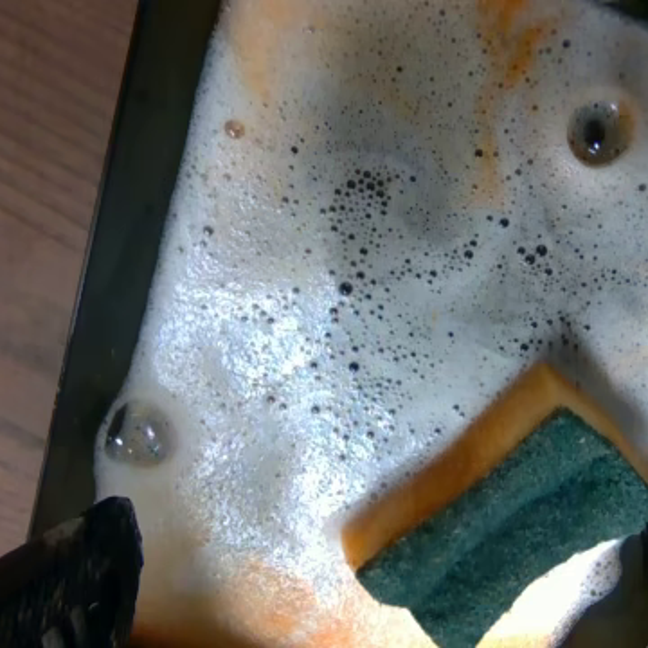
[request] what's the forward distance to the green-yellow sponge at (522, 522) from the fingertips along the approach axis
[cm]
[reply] 6.1 centimeters.
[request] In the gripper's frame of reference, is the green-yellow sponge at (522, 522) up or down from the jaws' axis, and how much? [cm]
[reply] 5.9 centimeters down.
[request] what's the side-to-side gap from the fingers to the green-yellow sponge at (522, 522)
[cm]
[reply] 4.0 centimeters right.
